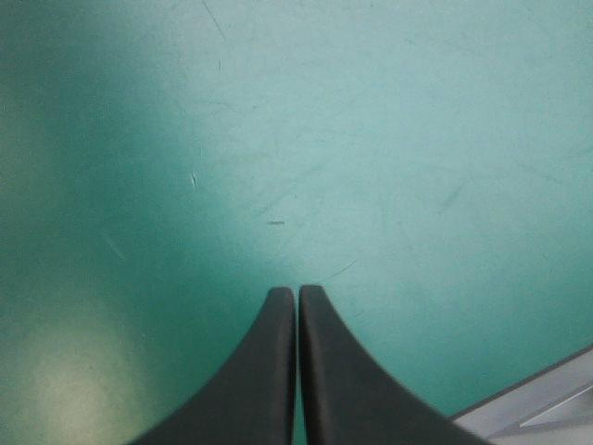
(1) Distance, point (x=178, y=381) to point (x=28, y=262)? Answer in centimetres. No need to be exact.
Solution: roughly 10cm
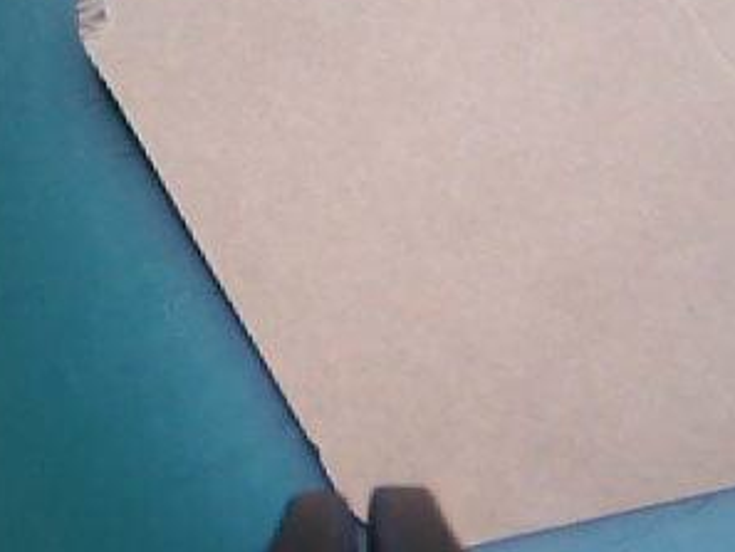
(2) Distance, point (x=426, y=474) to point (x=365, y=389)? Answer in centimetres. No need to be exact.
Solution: roughly 2cm
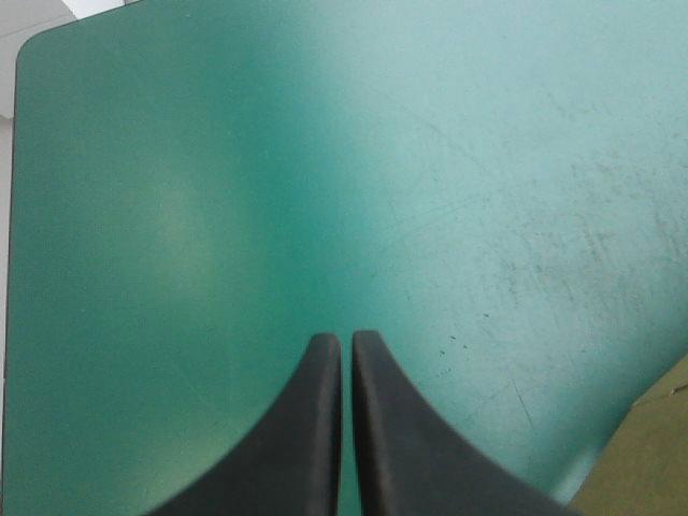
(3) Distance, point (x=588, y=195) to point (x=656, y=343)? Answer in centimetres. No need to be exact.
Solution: roughly 12cm
